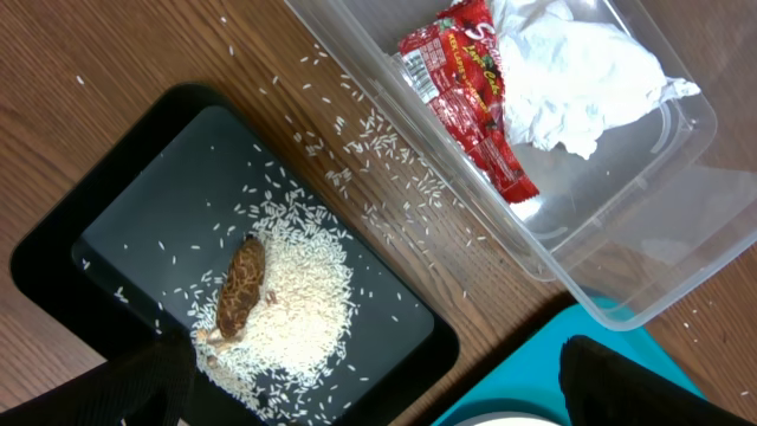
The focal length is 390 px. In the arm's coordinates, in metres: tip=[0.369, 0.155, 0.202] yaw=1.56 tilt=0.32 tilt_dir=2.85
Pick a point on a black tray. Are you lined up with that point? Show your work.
Black tray: at (201, 155)
Going straight down, the gripper lands at: (354, 218)
Gap right in the picture ≈ -0.112 m
Gap up in the picture ≈ 0.048 m
Picture right, in the arm's axes = (cos(yaw), sin(yaw)) = (cos(1.56), sin(1.56)) = (0.011, 1.000)
Picture up, in the arm's axes = (-sin(yaw), cos(yaw)) = (-1.000, 0.011)
Move = gap right · picture right + gap up · picture up = -0.112 · (0.011, 1.000) + 0.048 · (-1.000, 0.011) = (-0.049, -0.111) m
Target = tip + move = (0.369, 0.155) + (-0.049, -0.111) = (0.320, 0.044) m
Length of the move = √((-0.049)² + (-0.111)²) = 0.121 m
Lined up (within 0.02 m)? 0.121 ≥ 0.02, so no
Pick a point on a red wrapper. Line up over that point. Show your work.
Red wrapper: at (451, 53)
Going straight down, the gripper lands at: (354, 218)
Gap right in the picture ≈ 0.060 m
Gap up in the picture ≈ 0.114 m
Picture right, in the arm's axes = (cos(yaw), sin(yaw)) = (cos(1.56), sin(1.56)) = (0.011, 1.000)
Picture up, in the arm's axes = (-sin(yaw), cos(yaw)) = (-1.000, 0.011)
Move = gap right · picture right + gap up · picture up = 0.060 · (0.011, 1.000) + 0.114 · (-1.000, 0.011) = (-0.113, 0.061) m
Target = tip + move = (0.369, 0.155) + (-0.113, 0.061) = (0.256, 0.216) m
Length of the move = √((-0.113)² + 0.061²) = 0.128 m
Lined up before moving (within 0.02 m)? 0.128 ≥ 0.02, so no
